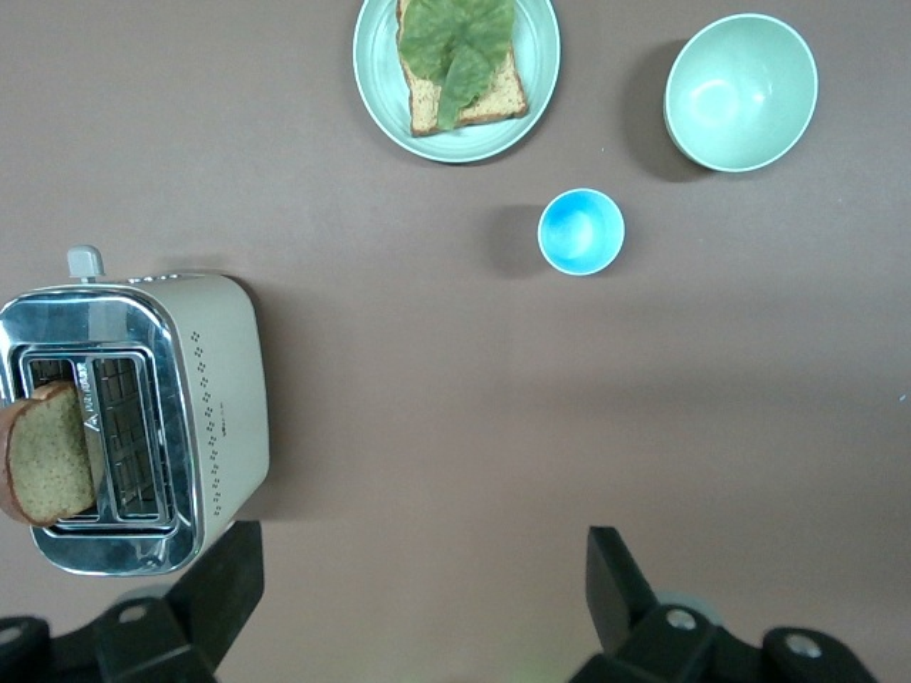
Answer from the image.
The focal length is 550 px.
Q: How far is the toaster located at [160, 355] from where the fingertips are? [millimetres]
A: 356 millimetres
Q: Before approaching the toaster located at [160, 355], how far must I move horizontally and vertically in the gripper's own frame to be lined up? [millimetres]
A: 227 millimetres left / 33 millimetres up
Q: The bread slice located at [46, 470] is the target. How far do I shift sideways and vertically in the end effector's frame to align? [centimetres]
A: 30.9 centimetres left / 5.5 centimetres down
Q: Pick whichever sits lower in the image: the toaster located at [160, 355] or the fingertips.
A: the fingertips
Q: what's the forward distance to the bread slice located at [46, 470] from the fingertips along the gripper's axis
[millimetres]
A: 253 millimetres
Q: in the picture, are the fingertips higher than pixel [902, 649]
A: yes
